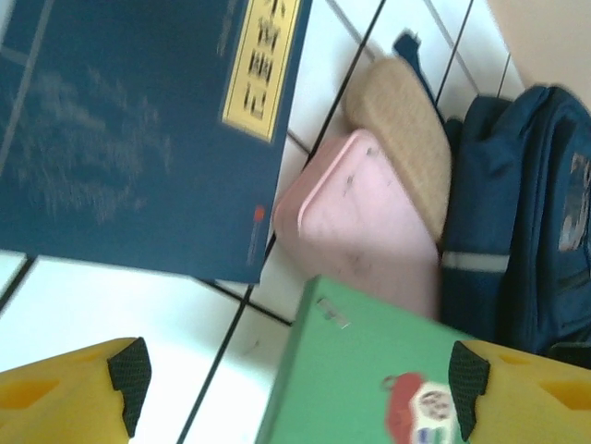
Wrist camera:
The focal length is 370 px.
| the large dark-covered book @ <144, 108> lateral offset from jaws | 7 centimeters left |
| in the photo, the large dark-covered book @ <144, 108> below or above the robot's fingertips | above |
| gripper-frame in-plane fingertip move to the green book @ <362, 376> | 3 centimeters right, then 5 centimeters down |
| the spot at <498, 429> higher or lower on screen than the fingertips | lower |
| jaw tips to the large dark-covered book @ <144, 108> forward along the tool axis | 9 centimeters |
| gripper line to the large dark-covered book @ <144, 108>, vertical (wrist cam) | 5 centimeters up |
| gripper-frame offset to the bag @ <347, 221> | 3 centimeters right, then 2 centimeters down, then 12 centimeters forward |
